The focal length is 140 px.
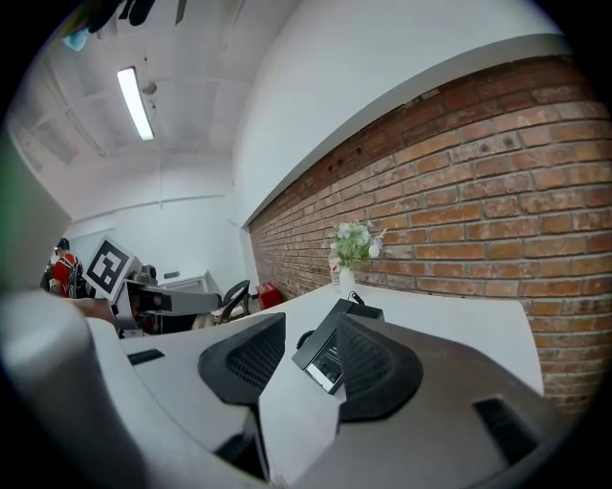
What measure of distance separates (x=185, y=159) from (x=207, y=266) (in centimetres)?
222.5

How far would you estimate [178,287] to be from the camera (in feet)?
6.38

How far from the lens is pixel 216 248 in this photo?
2.47 meters

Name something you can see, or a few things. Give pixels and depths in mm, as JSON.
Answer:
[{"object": "phone", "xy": [326, 351], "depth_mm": 246}]

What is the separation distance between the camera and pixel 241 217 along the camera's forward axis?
7.657ft

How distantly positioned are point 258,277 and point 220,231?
3.808ft

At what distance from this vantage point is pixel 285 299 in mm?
1661

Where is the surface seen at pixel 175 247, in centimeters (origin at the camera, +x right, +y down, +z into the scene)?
(-237.9, 7.6, 208.2)

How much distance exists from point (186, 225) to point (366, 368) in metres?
3.14

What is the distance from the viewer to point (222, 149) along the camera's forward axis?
2520 millimetres

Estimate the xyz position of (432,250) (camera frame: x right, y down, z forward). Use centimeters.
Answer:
(42.8, 2.4, 40.0)

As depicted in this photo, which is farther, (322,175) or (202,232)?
(202,232)

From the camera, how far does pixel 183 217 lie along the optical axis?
217.9 centimetres

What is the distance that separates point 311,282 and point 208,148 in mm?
3345

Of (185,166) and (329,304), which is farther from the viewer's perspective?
(185,166)

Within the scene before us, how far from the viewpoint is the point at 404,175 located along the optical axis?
0.44 metres

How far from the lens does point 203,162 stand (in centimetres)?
236.1

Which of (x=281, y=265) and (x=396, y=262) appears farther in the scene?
(x=281, y=265)
